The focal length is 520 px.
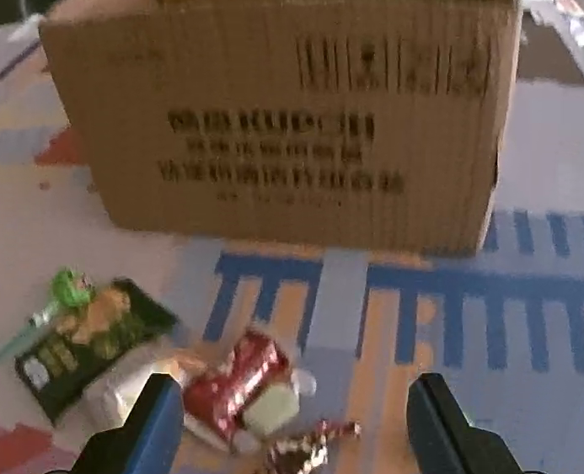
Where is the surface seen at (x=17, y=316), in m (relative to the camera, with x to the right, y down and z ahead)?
(-0.169, 0.048, 0.285)

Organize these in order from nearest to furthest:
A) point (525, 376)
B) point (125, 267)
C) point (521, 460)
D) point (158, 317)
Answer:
point (521, 460) → point (525, 376) → point (158, 317) → point (125, 267)

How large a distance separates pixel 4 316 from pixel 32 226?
0.081 m

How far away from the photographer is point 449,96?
208 mm

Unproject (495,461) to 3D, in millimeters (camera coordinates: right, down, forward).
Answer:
(37, 40, 82)

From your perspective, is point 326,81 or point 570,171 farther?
point 570,171

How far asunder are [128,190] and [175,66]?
0.097 meters

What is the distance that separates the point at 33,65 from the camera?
578mm

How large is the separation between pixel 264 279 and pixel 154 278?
0.215 feet

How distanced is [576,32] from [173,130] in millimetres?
1897

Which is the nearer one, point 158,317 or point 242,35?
point 242,35

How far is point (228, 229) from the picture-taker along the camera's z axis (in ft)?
0.998

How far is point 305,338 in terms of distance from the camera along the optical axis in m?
0.257

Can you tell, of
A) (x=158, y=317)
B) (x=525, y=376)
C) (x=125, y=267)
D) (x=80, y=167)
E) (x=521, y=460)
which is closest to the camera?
(x=521, y=460)

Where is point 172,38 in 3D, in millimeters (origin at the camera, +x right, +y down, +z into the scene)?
(-53, -89, 216)

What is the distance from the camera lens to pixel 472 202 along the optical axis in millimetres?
249

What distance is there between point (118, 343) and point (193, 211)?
0.089 metres

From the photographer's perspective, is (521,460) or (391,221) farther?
(391,221)

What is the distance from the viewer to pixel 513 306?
0.255 meters

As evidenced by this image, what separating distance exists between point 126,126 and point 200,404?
0.146m

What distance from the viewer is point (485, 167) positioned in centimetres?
23.1

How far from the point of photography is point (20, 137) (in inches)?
17.43

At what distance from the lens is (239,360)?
0.754 feet
